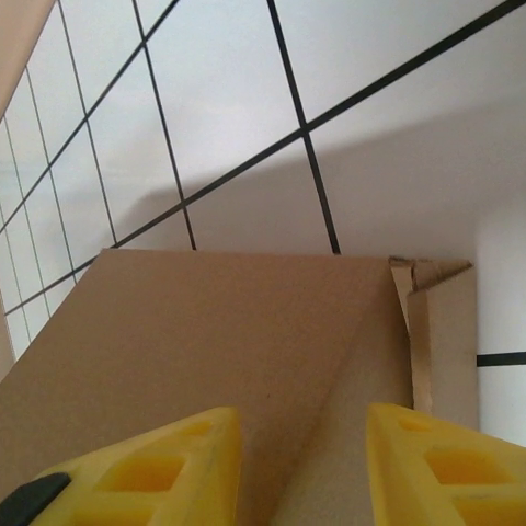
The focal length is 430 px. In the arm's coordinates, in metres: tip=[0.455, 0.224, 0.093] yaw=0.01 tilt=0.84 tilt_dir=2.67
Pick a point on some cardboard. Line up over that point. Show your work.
Cardboard: at (164, 336)
Where the gripper would land: (354, 401)
Gap right in the picture ≈ -0.080 m
Gap up in the picture ≈ 0.003 m
Picture right, in the arm's axes = (cos(yaw), sin(yaw)) = (cos(0.01), sin(0.01)) = (1.000, 0.010)
Picture up, in the arm's axes = (-sin(yaw), cos(yaw)) = (-0.010, 1.000)
Move = gap right × picture right + gap up × picture up = -0.080 × (1.000, 0.010) + 0.003 × (-0.010, 1.000) = (-0.080, 0.002) m
Goal = tip + move = (0.455, 0.224) + (-0.080, 0.002) = (0.375, 0.226) m
Length of the move = √((-0.080)² + 0.002²) = 0.080 m
Lined up before the move (within 0.02 m)? 0.080 ≥ 0.02, so no
